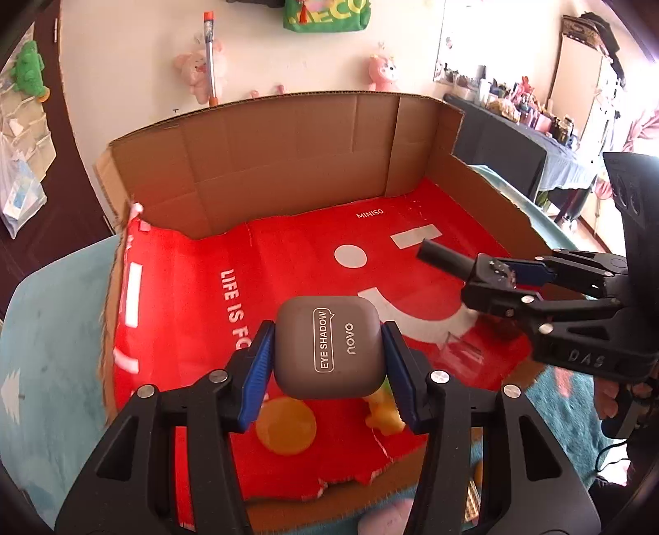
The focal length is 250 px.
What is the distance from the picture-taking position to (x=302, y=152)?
0.231 meters

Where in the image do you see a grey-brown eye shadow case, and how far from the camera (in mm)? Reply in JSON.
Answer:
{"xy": [327, 348], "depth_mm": 100}

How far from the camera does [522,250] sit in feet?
0.675

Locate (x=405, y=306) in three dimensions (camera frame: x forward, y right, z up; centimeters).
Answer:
(21.1, 6.8, -3.8)

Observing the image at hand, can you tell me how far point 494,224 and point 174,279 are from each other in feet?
1.071

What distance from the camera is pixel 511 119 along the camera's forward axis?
0.901m

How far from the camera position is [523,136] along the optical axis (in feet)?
2.368

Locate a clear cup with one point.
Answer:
(461, 349)

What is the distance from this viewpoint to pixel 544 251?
17.8cm

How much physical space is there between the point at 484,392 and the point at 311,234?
8.67 inches

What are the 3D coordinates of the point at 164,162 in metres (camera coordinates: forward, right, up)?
(0.176, -0.143, 0.087)

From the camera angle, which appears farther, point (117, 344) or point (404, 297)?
point (404, 297)

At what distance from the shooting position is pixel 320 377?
3.62 inches

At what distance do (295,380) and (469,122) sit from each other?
1369 millimetres

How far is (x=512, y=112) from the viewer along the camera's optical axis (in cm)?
88.2

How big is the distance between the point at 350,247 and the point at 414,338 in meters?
0.110

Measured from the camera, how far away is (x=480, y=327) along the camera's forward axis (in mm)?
198

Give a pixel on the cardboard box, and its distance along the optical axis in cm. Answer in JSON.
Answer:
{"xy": [288, 164], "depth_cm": 23.5}

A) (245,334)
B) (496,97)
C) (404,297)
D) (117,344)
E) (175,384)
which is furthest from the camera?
(496,97)

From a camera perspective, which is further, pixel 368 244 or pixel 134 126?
pixel 134 126
